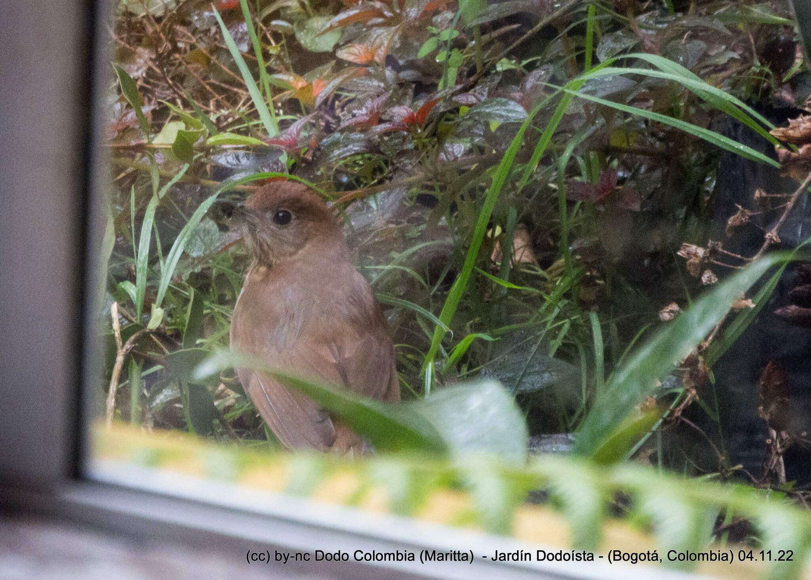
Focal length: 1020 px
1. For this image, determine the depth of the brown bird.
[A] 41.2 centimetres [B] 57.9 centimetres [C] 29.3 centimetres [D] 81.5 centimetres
A
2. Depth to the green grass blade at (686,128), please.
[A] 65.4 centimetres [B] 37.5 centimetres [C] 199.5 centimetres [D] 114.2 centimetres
B
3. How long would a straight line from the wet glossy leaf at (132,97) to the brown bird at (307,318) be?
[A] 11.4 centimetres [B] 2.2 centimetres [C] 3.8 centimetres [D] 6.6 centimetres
A
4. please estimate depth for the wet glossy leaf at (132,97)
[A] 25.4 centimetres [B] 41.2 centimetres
B
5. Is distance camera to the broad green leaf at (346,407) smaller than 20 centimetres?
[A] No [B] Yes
A
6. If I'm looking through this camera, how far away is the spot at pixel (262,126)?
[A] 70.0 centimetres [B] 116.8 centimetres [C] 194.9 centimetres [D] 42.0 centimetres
D
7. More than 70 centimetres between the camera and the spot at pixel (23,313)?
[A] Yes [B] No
B
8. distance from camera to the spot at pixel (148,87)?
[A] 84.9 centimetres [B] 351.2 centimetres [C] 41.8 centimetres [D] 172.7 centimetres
C
